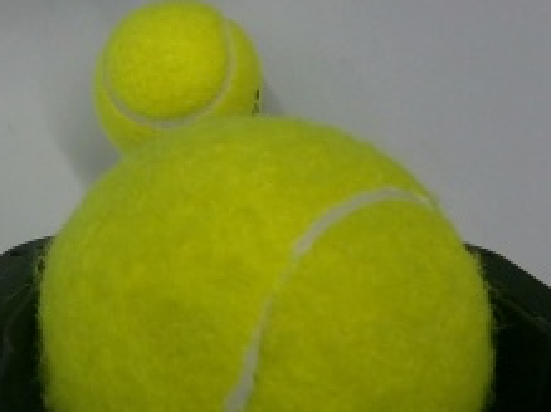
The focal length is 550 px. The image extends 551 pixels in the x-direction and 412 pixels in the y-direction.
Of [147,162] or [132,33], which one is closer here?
[147,162]

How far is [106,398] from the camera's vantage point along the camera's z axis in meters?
0.063

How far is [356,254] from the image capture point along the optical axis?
0.066 metres

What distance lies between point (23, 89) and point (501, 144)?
225 mm

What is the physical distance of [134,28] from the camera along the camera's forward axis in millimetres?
193

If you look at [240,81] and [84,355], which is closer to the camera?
[84,355]

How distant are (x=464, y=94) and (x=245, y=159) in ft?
0.780

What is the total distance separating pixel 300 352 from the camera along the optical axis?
6.2cm

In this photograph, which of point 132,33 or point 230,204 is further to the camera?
point 132,33

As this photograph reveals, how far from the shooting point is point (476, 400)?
0.240ft

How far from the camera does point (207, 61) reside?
189 mm

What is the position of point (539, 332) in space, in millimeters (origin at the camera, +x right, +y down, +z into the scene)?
(35, 17, 78)

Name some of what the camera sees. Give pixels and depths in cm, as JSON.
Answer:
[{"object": "tennis ball", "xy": [265, 327], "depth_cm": 6.2}]

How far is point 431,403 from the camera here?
0.066 meters

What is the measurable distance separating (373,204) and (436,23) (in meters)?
0.251

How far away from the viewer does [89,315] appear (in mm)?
65

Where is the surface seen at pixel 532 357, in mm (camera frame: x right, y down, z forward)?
(35, 21, 79)
